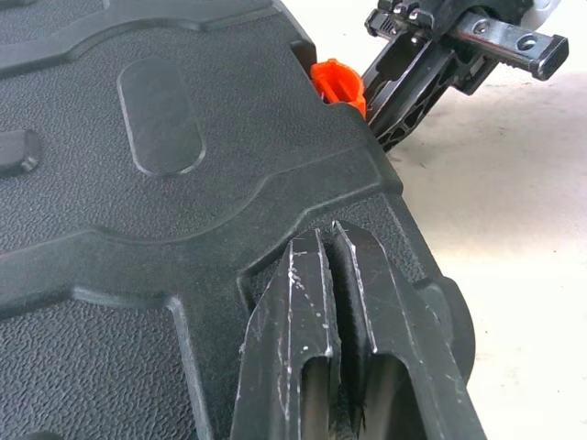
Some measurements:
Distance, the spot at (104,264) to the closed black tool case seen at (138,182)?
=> Around 3.4cm.
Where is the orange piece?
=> It is at the edge of the black case, next to a black mechanical device.
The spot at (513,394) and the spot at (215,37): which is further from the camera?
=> The spot at (215,37).
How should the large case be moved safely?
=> Check that it is latched shut, then support it firmly and keep it level while moving it.
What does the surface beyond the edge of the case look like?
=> It is a pale, off-white surface that is mostly bare.
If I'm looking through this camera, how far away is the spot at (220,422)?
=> Around 8.2cm.
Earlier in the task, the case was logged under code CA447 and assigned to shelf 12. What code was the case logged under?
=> CA447
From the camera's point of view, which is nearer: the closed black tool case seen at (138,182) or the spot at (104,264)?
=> The spot at (104,264).
